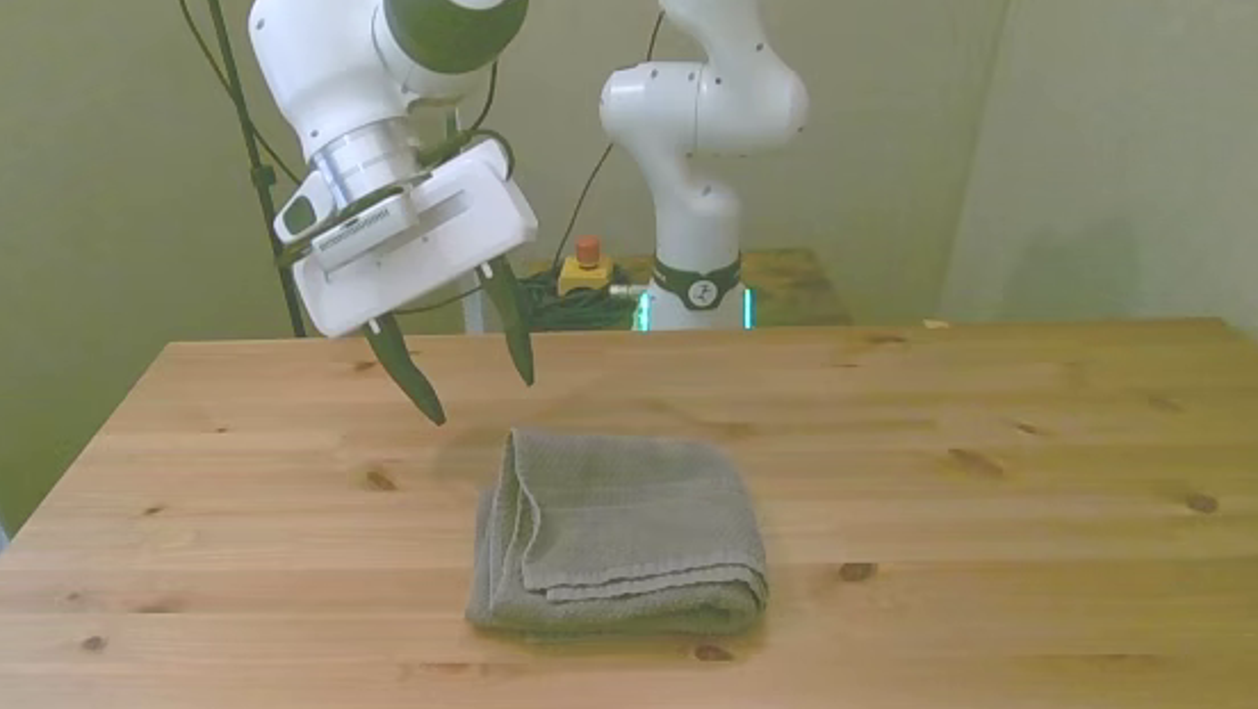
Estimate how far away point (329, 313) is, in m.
0.72
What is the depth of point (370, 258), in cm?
69.9
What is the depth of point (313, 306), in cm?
72.2
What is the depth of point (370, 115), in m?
0.66
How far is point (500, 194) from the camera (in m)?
0.66
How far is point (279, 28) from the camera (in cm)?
64.5
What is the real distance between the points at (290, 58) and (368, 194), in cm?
10.9
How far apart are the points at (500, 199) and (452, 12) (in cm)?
12.9
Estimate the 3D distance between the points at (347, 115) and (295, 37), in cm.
6.4
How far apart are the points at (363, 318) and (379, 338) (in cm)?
2.1
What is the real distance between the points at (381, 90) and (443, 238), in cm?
11.9
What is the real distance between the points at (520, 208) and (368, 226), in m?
0.12
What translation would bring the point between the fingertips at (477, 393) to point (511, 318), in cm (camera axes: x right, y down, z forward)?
2.9, -5.8, -2.6
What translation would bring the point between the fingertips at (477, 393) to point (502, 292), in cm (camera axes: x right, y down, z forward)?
2.3, -7.7, -3.4
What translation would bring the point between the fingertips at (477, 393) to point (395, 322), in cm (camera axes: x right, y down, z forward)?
-6.7, -5.7, 0.6
